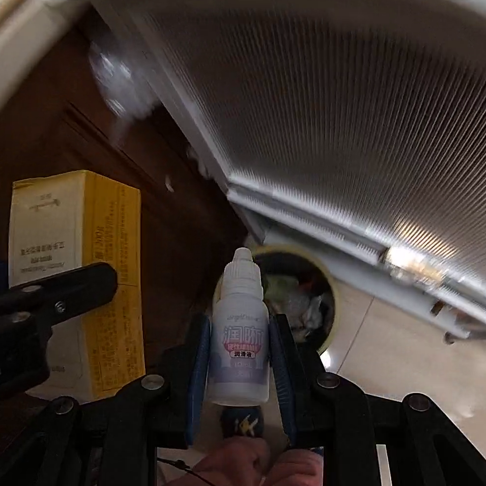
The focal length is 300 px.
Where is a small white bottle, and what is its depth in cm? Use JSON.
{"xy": [239, 340], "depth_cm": 10.7}
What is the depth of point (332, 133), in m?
0.23
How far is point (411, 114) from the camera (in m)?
0.16
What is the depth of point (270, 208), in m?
0.42
